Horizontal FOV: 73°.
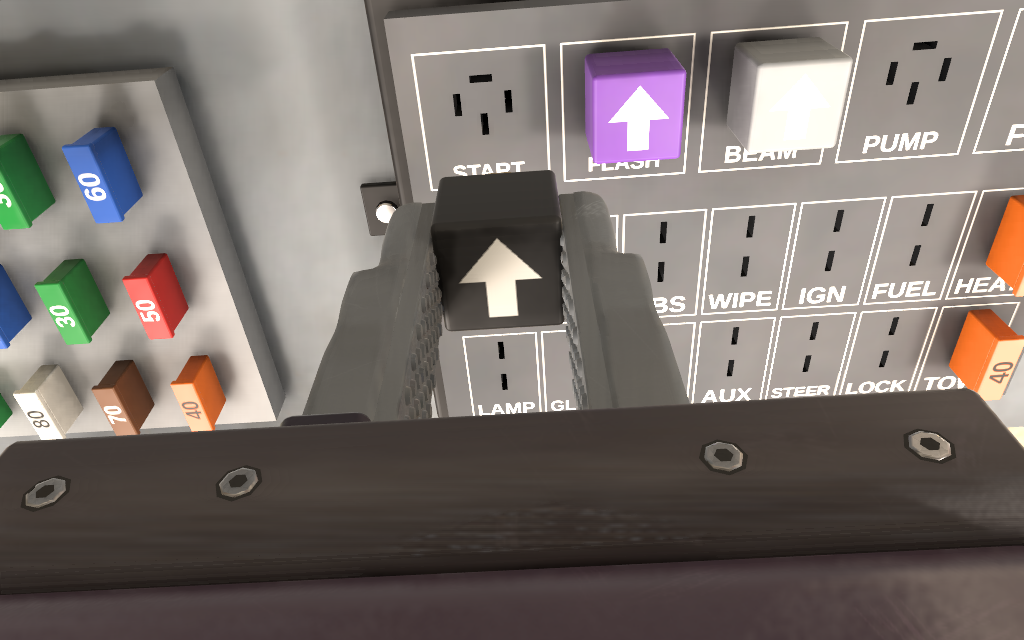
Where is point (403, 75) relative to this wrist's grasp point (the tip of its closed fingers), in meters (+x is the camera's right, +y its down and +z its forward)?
(-0.032, -0.059, 0.060)

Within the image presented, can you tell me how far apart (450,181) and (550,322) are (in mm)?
39

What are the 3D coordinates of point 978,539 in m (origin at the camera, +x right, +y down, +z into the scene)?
(0.042, 0.020, 0.063)

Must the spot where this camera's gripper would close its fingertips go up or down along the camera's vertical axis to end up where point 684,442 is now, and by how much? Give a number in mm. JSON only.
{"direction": "down", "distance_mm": 33}

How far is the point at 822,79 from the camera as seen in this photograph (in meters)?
0.199

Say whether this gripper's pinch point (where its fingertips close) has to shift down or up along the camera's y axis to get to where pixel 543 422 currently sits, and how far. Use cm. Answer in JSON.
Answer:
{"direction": "down", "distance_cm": 3.1}

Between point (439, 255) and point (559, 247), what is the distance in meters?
0.025

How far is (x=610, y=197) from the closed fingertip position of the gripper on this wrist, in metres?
0.097

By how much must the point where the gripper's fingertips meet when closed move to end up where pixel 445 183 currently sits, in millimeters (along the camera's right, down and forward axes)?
(-12, -11, -5)

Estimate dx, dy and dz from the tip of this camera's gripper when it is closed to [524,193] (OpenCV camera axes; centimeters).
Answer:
(0.5, -0.8, -1.3)

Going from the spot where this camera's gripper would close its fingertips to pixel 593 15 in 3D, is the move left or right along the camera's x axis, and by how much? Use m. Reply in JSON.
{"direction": "right", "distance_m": 0.028}

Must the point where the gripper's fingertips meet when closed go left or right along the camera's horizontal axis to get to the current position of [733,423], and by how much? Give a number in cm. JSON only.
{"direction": "right", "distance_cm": 2.7}

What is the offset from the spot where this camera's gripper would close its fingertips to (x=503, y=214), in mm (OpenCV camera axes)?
(1, -2, -20)

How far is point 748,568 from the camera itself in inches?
2.38

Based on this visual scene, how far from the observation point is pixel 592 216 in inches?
5.69

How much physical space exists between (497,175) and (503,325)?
0.035m

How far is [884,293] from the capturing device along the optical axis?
27.3 centimetres

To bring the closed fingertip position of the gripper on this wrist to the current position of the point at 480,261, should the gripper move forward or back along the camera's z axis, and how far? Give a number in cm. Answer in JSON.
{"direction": "back", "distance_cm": 1.8}

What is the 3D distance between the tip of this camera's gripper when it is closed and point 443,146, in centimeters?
8.6

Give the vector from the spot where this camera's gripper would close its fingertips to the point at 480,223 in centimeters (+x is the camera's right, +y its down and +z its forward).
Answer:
(-0.4, 0.0, -2.2)
